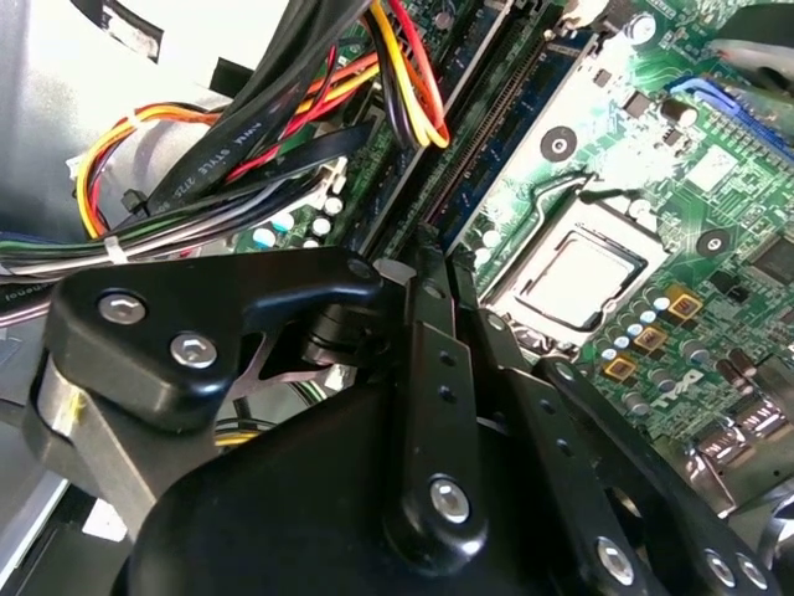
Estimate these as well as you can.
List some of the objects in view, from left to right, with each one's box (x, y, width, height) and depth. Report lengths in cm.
- black cable bundle: [148, 0, 222, 215]; 8.7 cm
- blue expansion slot: [433, 34, 160, 214]; 13.6 cm
- green motherboard: [464, 0, 330, 441]; 17.2 cm
- blue expansion slot: [667, 77, 127, 86]; 13.8 cm

